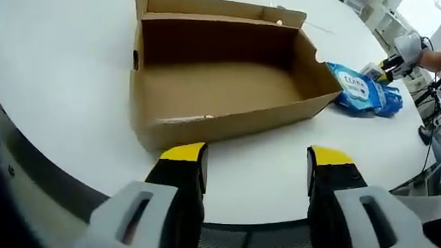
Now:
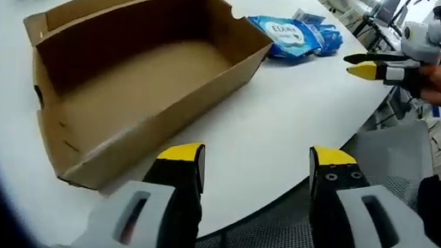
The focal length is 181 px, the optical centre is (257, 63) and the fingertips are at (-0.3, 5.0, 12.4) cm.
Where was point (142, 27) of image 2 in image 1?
[237, 42]
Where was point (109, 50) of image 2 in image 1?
[202, 49]
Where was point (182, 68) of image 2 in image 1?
[260, 87]
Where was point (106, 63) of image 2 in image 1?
[196, 59]
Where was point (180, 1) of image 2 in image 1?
[274, 32]
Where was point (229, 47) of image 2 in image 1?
[304, 83]
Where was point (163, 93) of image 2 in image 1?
[237, 101]
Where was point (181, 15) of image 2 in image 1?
[271, 44]
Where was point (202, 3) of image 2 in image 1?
[292, 39]
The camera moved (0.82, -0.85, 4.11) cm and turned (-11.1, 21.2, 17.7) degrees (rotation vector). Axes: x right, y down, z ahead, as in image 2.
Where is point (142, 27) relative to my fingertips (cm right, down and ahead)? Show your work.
Same point in image 1: (237, 42)
Lens distortion: too large to triangulate
Depth ≈ 22.6 cm
Right of the camera ≈ -17.1 cm
Down from the camera ≈ -5.4 cm
Offset = (right, down, depth) − fingertips = (-17.1, -5.4, 22.6) − (-0.3, 5.0, 12.4) = (-16.8, -10.4, 10.2) cm
Between the fingers? no
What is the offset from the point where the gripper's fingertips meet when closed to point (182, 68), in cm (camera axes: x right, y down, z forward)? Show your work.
Same point in image 1: (260, 87)
Lens distortion: too large to triangulate
Depth ≈ 26.4 cm
Right of the camera ≈ -11.7 cm
Down from the camera ≈ 0.7 cm
Offset = (right, down, depth) − fingertips = (-11.7, 0.7, 26.4) − (-0.3, 5.0, 12.4) = (-11.4, -4.3, 14.0) cm
Between the fingers? no
